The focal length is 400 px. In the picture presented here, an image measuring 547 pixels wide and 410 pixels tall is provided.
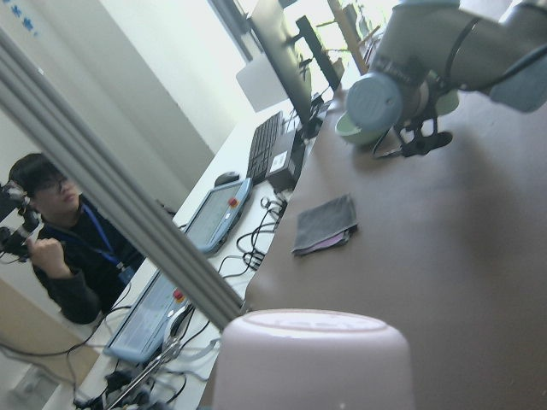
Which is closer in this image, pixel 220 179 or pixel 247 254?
pixel 247 254

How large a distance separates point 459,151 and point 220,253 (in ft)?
2.181

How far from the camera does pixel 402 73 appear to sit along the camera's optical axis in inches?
21.50

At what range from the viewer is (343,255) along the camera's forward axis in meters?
0.708

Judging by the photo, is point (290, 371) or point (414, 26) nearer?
point (290, 371)

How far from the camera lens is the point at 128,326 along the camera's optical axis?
1.063m

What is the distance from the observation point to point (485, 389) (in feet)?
1.410

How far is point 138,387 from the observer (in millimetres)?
823

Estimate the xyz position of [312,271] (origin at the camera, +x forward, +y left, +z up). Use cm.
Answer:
(72.2, -7.0, -11.6)

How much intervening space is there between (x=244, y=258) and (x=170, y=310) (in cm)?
23.0

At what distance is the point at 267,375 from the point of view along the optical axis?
7.5cm

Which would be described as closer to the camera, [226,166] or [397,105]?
[397,105]

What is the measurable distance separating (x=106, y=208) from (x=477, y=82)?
1.700 ft

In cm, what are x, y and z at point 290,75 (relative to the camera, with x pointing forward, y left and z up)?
(112.8, -4.6, 37.4)

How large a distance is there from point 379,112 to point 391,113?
16 mm

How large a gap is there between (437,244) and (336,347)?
58.6 cm

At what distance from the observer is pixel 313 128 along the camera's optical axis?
130.1cm

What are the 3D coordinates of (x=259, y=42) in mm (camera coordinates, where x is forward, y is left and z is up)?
(1018, 37, 423)

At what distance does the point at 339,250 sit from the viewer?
2.366 feet

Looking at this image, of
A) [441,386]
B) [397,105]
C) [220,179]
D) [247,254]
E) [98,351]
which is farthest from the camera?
[220,179]

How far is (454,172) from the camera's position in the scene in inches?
27.81

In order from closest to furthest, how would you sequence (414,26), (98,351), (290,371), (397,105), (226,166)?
1. (290,371)
2. (414,26)
3. (397,105)
4. (98,351)
5. (226,166)

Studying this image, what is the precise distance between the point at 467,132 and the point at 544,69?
1.048 ft
